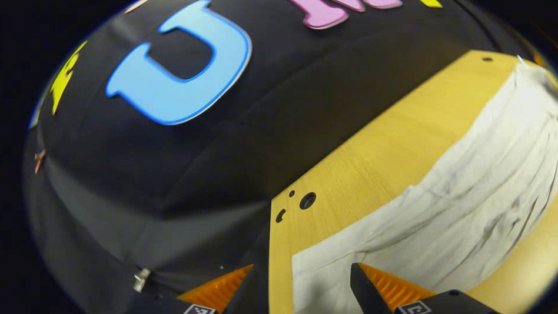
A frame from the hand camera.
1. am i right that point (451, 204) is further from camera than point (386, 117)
No.
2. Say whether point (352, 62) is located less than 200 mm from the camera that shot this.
No.
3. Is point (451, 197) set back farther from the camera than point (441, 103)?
No.
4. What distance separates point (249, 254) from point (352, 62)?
My estimate is 715 mm.
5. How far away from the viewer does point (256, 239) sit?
583 mm or so.
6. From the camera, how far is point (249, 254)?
The camera is 557 mm from point (249, 254).
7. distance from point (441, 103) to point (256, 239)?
That's roughly 736 mm.
